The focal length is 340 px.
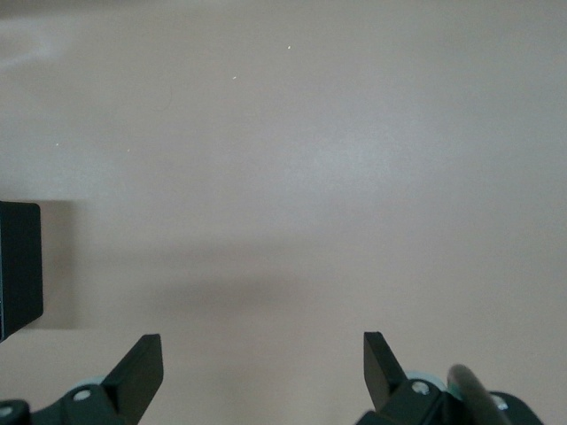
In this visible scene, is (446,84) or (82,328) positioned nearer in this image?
(446,84)

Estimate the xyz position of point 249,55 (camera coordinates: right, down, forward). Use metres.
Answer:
(-0.066, -0.289, 0.621)

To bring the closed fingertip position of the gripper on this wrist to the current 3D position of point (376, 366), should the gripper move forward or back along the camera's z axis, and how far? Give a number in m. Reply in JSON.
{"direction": "back", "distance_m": 0.036}

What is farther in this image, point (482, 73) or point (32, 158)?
point (32, 158)

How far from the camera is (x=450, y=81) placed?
61.0 centimetres

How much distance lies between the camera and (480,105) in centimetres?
61.1

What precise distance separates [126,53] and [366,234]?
55.7cm

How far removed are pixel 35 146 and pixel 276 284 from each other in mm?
529

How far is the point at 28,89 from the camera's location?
641 mm

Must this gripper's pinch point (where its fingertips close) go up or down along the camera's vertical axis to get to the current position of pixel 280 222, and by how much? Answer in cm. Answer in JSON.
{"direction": "up", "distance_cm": 4.3}

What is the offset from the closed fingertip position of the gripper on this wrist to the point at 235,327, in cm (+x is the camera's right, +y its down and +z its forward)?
(-8.6, 15.7, 49.2)

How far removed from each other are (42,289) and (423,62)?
0.837 meters

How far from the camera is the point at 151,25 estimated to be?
624mm

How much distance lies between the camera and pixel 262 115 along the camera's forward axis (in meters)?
0.628

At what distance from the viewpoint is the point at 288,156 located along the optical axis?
631 mm

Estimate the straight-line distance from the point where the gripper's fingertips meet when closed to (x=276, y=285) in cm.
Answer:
48.9

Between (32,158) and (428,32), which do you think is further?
(32,158)

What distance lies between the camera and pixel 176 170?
2.101ft

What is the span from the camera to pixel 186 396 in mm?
668

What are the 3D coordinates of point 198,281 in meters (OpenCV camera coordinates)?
(-0.165, 0.128, 0.652)

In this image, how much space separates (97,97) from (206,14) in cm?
25.6

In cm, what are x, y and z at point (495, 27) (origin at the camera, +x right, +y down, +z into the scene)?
(37.1, -33.1, 60.1)

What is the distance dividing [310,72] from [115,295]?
561 mm

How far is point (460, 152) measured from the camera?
61.8 cm

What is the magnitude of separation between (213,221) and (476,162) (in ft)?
1.618
